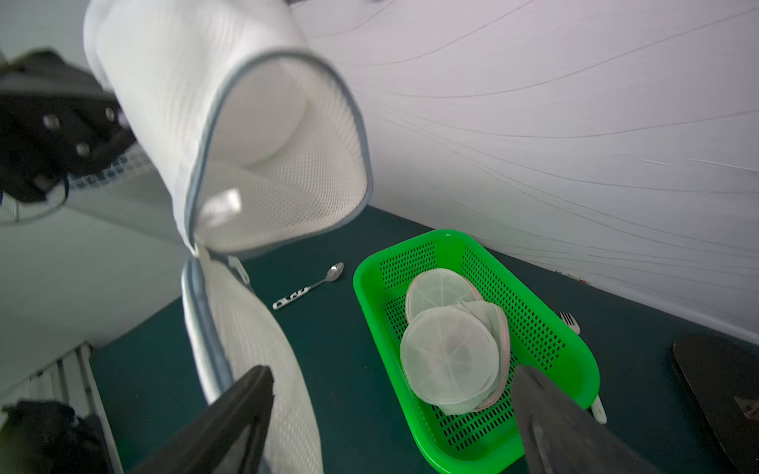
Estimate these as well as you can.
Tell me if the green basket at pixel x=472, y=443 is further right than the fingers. yes
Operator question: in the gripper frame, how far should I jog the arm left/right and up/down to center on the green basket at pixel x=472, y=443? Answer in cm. 12.0 cm to the right, then 34.4 cm down
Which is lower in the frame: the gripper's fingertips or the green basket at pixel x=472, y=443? the green basket at pixel x=472, y=443
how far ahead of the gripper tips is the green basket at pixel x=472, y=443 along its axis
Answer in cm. 15.6 cm
